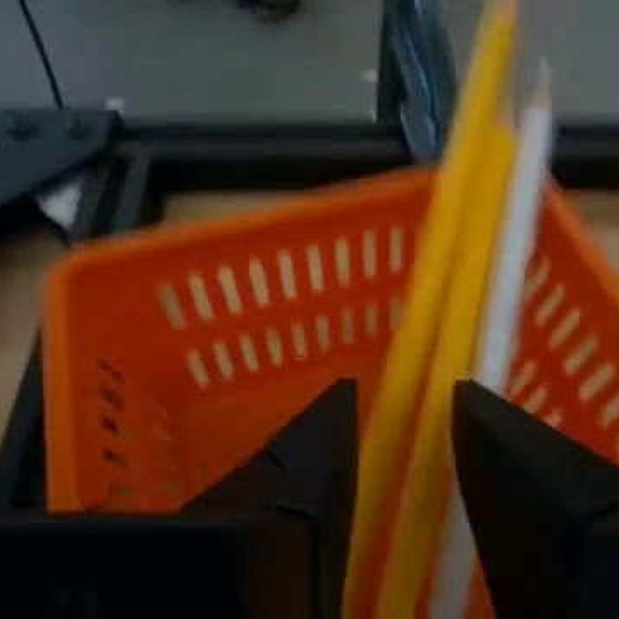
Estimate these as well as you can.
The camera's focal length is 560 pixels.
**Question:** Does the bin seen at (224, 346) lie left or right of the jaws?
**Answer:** Measured against the claw, the bin seen at (224, 346) lies left.

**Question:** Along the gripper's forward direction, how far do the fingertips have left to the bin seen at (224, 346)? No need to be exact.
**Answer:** The bin seen at (224, 346) lies ahead of the gripper tips, along the gripper axis, by 35 mm.

